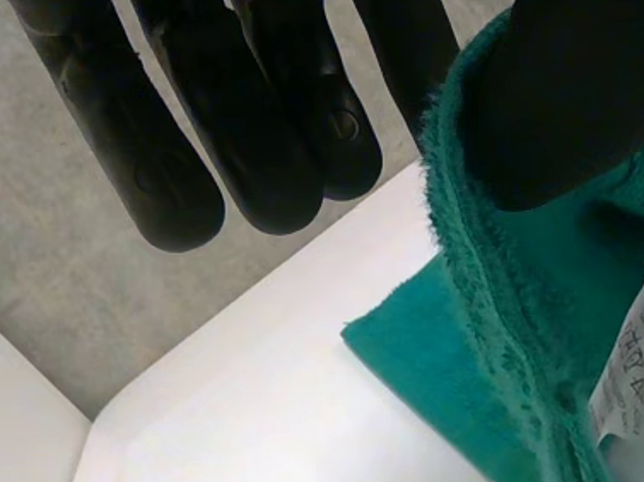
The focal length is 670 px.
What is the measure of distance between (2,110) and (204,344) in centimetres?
29.0

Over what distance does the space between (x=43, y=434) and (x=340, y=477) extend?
0.384 meters

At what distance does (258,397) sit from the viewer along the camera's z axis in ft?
1.548

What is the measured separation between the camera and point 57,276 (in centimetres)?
68.3

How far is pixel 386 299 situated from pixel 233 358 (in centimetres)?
18.4

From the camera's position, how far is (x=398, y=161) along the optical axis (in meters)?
0.712

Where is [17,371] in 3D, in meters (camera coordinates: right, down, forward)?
(-0.288, 0.124, 0.649)

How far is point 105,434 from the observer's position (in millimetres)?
630

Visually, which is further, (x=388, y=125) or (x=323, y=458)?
(x=388, y=125)

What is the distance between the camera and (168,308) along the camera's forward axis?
0.708 m

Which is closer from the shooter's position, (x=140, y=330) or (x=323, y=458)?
(x=323, y=458)

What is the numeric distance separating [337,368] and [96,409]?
393 mm

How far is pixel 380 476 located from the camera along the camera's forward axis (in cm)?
31.2

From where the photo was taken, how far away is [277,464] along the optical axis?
38.2cm

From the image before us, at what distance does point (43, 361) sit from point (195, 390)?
222mm

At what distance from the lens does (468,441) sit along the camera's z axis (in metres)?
0.291

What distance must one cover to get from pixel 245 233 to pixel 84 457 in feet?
0.853

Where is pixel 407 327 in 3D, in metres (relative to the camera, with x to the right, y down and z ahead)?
(0.052, 0.052, 0.402)

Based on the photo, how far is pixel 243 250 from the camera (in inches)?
27.86

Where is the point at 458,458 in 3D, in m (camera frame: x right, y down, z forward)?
(0.059, 0.094, 0.286)
